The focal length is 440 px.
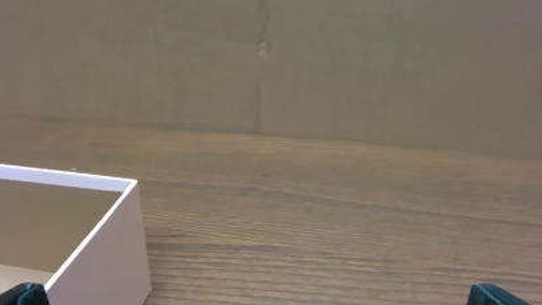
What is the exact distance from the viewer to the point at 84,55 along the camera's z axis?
0.631 m

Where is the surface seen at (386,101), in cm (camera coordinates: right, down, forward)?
(15.8, -7.0, 60.4)

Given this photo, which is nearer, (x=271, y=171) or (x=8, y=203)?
(x=8, y=203)

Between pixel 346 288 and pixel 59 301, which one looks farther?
pixel 346 288

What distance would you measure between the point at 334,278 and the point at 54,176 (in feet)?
0.806

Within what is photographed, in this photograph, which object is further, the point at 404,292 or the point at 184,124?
the point at 184,124

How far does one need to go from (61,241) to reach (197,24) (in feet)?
1.154

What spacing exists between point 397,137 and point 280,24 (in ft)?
0.746

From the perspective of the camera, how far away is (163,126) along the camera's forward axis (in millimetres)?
666

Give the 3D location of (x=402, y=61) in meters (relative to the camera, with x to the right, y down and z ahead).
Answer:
(0.172, -0.120, 0.578)

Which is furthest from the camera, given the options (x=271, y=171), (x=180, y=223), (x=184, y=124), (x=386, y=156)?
(x=184, y=124)

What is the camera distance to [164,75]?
62.9 centimetres

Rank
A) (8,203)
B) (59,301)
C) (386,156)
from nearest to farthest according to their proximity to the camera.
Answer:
(59,301), (8,203), (386,156)

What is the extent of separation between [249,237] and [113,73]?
35.9 cm

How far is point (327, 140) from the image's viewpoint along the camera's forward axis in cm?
64.1

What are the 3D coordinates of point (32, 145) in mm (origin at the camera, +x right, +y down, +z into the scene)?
(-338, -9, 601)

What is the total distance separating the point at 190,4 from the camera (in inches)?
22.84

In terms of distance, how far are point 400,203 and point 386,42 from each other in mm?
213

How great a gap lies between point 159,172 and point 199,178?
0.179 feet

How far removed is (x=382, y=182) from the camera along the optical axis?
539mm

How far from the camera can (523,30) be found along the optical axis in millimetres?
542

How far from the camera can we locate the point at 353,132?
629 millimetres

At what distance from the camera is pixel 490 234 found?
449 millimetres
